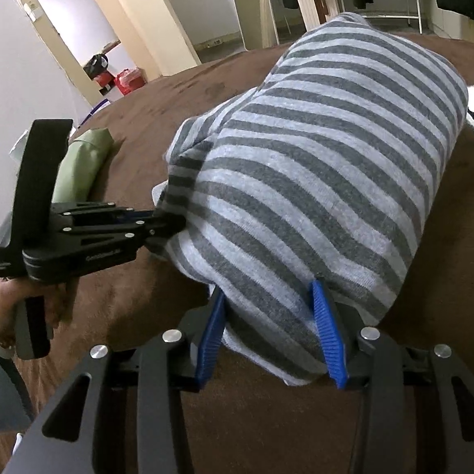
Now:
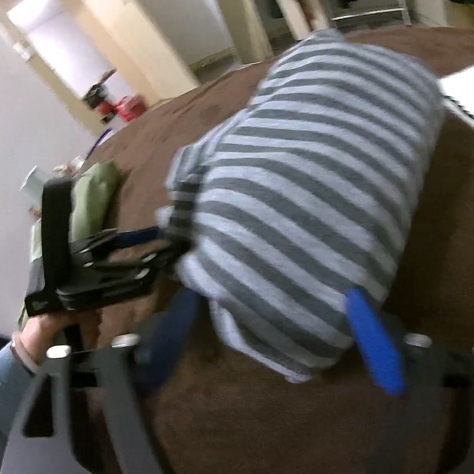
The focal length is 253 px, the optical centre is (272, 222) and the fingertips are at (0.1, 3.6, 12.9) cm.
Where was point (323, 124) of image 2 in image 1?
[347, 111]
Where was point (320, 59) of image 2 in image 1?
[346, 42]
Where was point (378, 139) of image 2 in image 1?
[406, 136]
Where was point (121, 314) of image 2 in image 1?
[100, 291]
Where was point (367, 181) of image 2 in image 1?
[391, 181]
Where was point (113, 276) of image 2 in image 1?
[94, 238]
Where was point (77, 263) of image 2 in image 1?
[53, 228]
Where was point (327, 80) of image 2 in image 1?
[353, 66]
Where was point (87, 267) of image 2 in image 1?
[63, 232]
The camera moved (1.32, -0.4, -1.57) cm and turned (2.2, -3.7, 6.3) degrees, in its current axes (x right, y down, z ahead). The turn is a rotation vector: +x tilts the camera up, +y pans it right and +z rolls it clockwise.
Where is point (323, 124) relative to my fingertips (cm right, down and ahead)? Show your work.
Same point in image 1: (347, 111)
Lens distortion: too large to triangulate
Estimated depth ≈ 15.3 cm
Right of the camera ≈ 3.3 cm
Down from the camera ≈ -6.4 cm
From the fingertips = (right, down, depth) − fingertips = (3.3, -6.4, 15.3) − (0.1, 3.6, 12.9) = (3.2, -10.0, 2.4) cm
If I closed now, would that point be between the fingertips? no
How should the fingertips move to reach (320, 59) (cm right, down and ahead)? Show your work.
Same point in image 1: (346, 42)
Lens distortion: too large to triangulate
Estimated depth ≈ 16.8 cm
Right of the camera ≈ 3.8 cm
Down from the camera ≈ -13.0 cm
From the fingertips = (right, down, depth) − fingertips = (3.8, -13.0, 16.8) − (0.1, 3.6, 12.9) = (3.7, -16.6, 3.9) cm
If I closed now, would that point be between the fingertips? no
